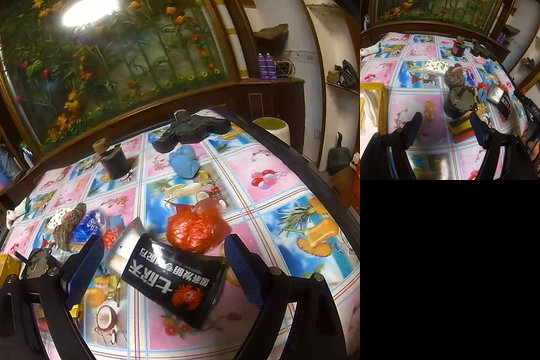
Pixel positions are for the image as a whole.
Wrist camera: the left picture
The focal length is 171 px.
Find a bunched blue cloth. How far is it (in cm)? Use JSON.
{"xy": [185, 165], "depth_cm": 27.3}
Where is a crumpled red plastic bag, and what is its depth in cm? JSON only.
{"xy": [195, 230], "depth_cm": 16.9}
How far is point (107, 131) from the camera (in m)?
1.17
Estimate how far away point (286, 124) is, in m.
0.81
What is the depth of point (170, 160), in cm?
28.4
